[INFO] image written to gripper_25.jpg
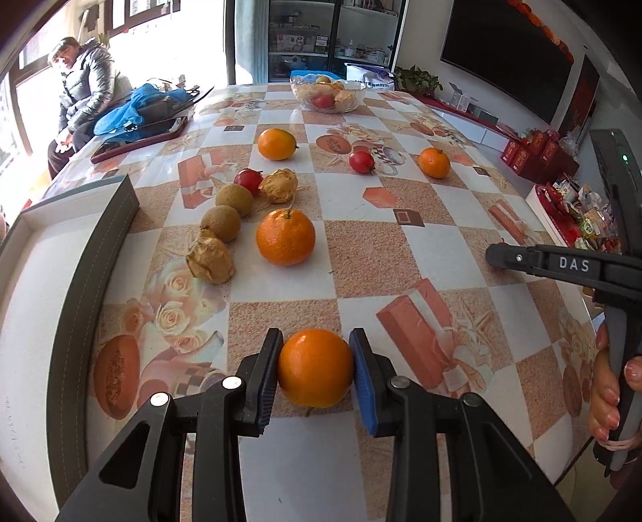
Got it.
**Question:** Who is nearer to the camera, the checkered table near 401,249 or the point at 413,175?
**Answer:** checkered table near 401,249

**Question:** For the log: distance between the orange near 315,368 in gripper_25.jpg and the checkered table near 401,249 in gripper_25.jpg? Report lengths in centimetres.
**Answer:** 11.9

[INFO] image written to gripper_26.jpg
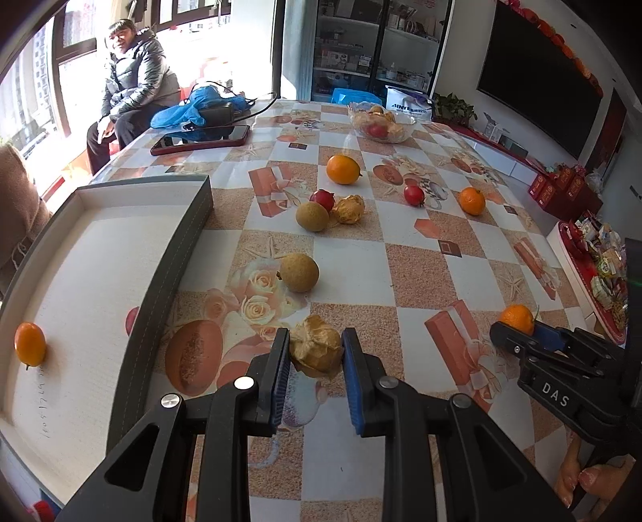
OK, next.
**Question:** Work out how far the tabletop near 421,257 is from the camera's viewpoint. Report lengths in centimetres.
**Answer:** 21.1

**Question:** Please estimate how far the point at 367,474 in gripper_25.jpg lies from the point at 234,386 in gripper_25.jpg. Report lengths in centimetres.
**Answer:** 8.2

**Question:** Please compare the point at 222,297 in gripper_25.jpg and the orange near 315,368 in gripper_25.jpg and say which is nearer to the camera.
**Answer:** orange near 315,368 in gripper_25.jpg

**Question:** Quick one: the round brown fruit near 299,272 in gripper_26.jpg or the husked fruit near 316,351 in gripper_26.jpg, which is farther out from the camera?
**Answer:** round brown fruit

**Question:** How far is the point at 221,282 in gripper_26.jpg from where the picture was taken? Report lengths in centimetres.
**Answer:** 17.4

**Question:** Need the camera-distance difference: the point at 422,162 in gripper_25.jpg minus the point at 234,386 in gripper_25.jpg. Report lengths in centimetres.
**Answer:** 16.2

